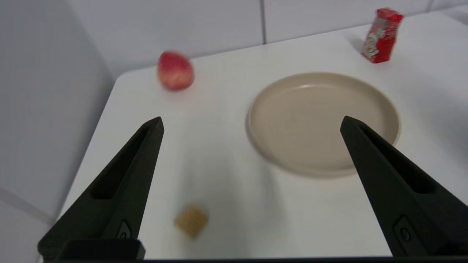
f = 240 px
<question>Toward the plate @ 301,106: must the peach shift left or right in the frame?
a) right b) left</question>
<answer>a</answer>
<question>Would the gripper, opening to 20 cm, be wide enough for the peach?
a) Yes b) No</question>
<answer>a</answer>
